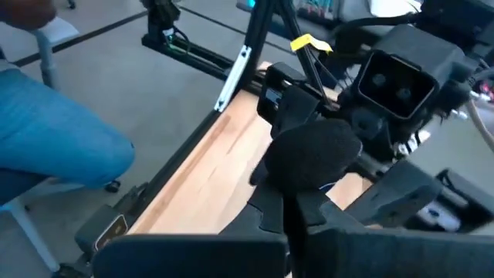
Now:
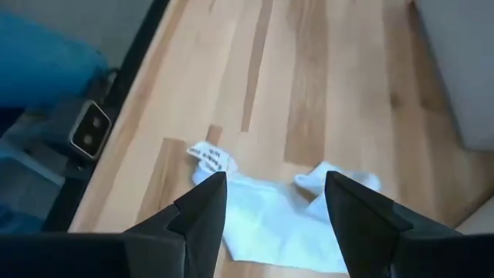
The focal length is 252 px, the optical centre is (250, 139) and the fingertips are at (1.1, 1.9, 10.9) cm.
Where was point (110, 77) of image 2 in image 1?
[139, 192]
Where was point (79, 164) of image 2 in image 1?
[88, 260]
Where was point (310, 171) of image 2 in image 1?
out of view
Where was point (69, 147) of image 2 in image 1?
[91, 248]
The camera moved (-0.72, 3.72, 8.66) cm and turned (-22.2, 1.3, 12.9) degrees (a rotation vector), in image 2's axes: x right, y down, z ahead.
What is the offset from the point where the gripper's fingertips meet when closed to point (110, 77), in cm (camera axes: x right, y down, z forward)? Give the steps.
In image 1: (139, 192)
Lens distortion: small
Corrected for the turn = (139, 192) rotated by (22.2, -1.3, -12.9) degrees = (138, 118)
Disparity in y = 118 - 77 = 41 px
Pixels from centre = 118 - 139 = -21 px
Depth = (focal length * move down - pixels from centre * move ahead) / disparity = (252 * 3.72 - (-21) * 8.66) / 41 = (937.44 - (-181.86)) / 41 = 1119.3 / 41 = 27.3 cm
Right of the camera ≈ -15.3 cm
Down from the camera ≈ -6.8 cm
From the fingertips = (right, down, depth) - fingertips = (-15.3, -6.8, 27.3) - (1.1, 1.9, 10.9) = (-16.4, -8.7, 16.4) cm
Would the fingertips close on that exact spot? no
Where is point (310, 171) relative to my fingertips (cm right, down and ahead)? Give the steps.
In image 1: out of view, so can't triangulate
Depth ≈ 27.2 cm
Right of the camera = (x - centre x) * depth / focal length = (310 - 250) * 27.2 / 252 = 6.5 cm
Down from the camera = (y - centre y) * depth / focal length = (171 - 139) * 27.2 / 252 = 3.5 cm
From the fingertips = (right, down, depth) - fingertips = (6.5, 3.5, 27.2) - (1.1, 1.9, 10.9) = (5.4, 1.6, 16.3) cm
Would the fingertips close on that exact spot? no
